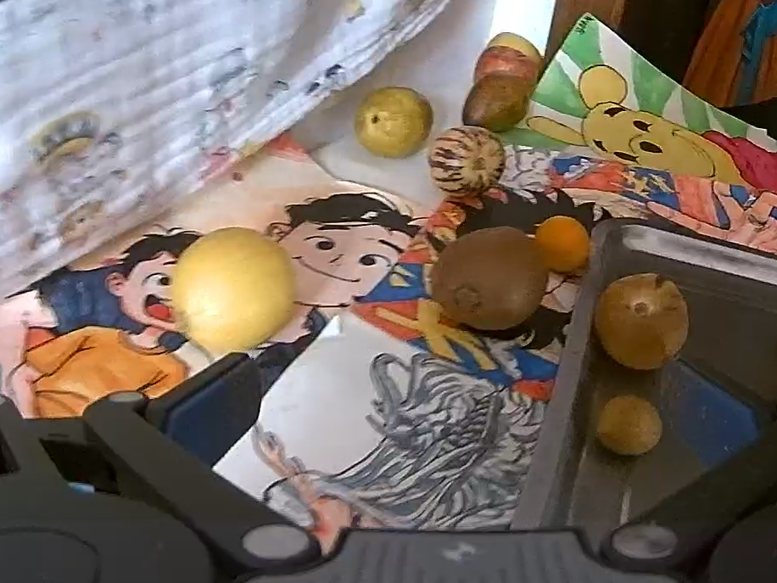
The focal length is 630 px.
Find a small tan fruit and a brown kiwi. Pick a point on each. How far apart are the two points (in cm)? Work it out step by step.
Small tan fruit: pixel (641, 320), depth ≈ 30.3 cm
Brown kiwi: pixel (490, 277), depth ≈ 30.8 cm
Offset in the image plane ≈ 7.9 cm
Depth offset = 30.8 − 30.3 = 0.5 cm
Distance = √(offset in the image plane² + depth offset²) = √(7.9² + 0.5²) = 7.9 cm
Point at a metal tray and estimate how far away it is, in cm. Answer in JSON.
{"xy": [712, 396], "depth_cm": 11.3}
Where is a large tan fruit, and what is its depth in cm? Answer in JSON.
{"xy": [231, 293], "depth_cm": 25.6}
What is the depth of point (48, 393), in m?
0.220
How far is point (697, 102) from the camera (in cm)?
68.4
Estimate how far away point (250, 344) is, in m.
0.263
